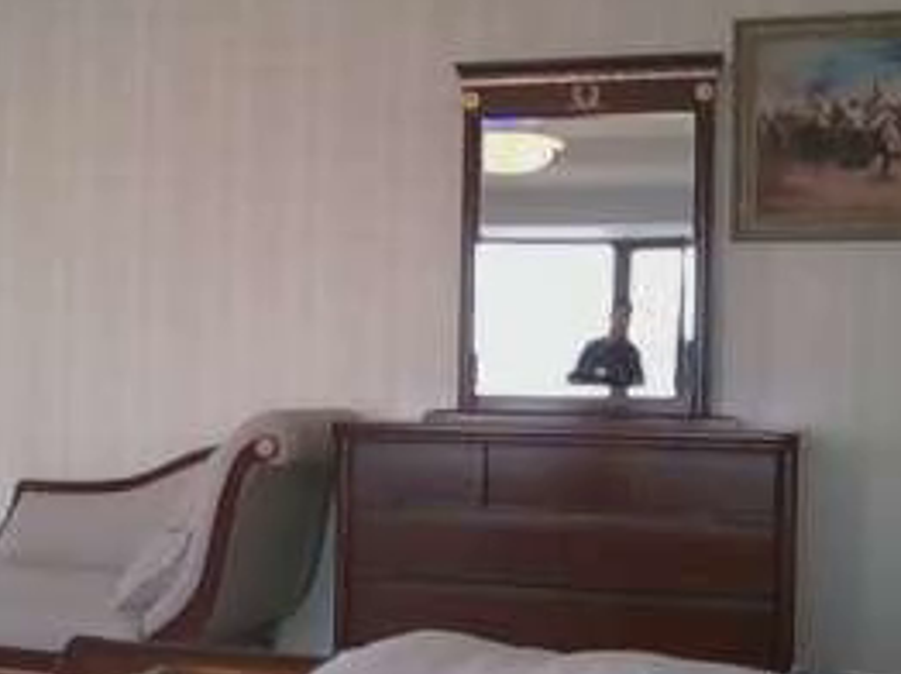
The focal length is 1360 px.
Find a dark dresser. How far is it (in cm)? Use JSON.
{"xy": [593, 531], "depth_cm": 325.7}
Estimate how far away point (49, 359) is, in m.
4.123
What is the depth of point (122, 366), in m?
4.061
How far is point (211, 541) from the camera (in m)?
3.250
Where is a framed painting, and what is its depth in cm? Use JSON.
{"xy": [882, 125], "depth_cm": 351.3}
